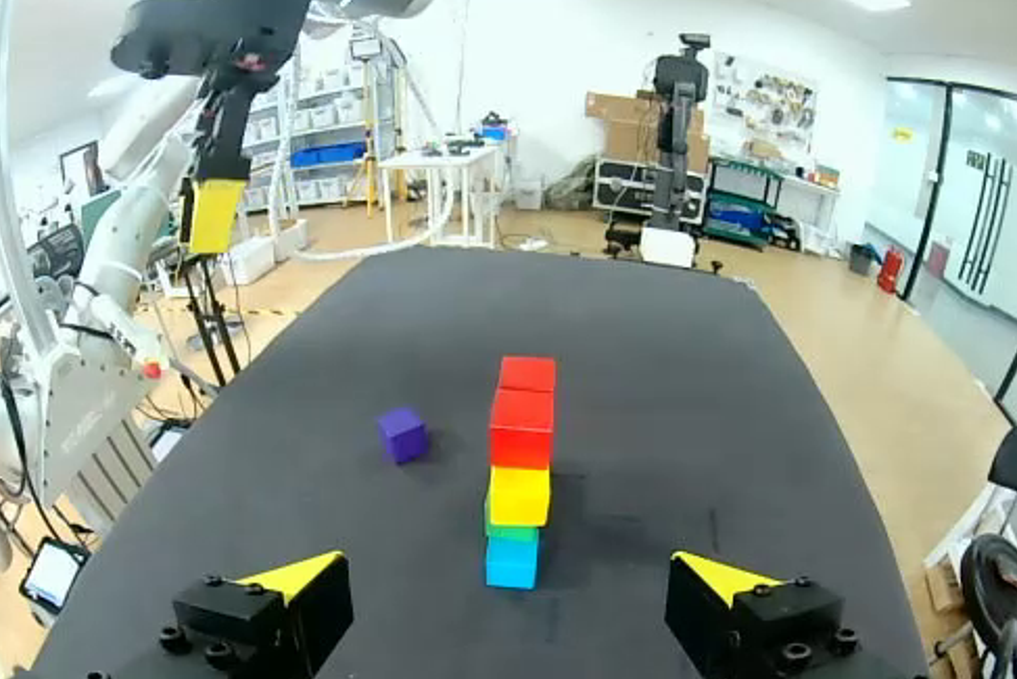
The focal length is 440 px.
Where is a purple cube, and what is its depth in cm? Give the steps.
Position in the image: (399, 435)
Edge pixels: (395, 411), (412, 460)
Span in the image = sqrt((412 - 395)**2 + (460 - 411)**2) = 52 px
Actual span ~ 4.2 cm
Distance = focal length * actual span / span in the image = 440 * 4.2 / 52 = 35.5 cm
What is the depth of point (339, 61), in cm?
301.8
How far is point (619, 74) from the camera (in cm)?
295.0
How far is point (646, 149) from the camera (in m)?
3.117
